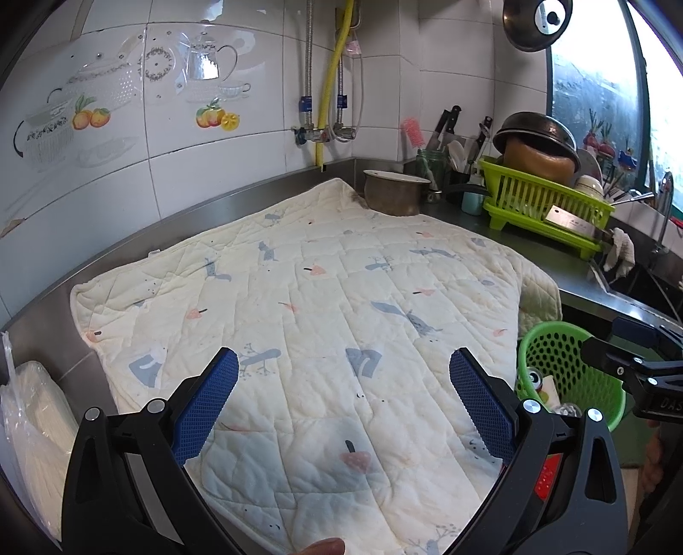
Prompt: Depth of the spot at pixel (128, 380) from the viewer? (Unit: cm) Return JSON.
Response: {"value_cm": 20.8}

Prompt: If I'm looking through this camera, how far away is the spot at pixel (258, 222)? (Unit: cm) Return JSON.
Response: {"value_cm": 51.7}

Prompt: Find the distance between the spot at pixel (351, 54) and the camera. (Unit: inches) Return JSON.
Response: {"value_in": 23.1}

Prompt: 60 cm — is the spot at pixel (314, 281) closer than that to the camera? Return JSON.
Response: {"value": true}

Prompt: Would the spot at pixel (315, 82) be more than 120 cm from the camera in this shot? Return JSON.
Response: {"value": false}

